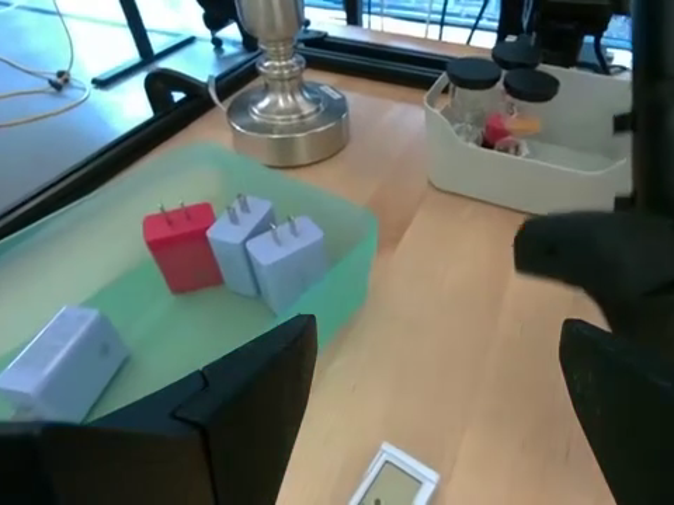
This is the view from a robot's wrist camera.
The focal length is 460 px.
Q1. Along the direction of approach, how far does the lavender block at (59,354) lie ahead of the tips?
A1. ~4.5 inches

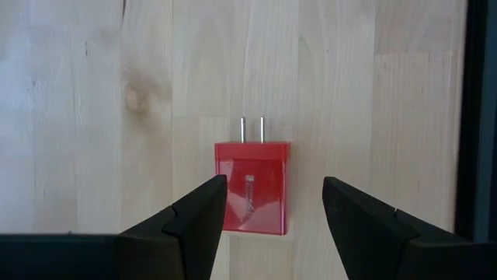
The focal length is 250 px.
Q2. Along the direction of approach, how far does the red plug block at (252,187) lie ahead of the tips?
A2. ~1.4 inches

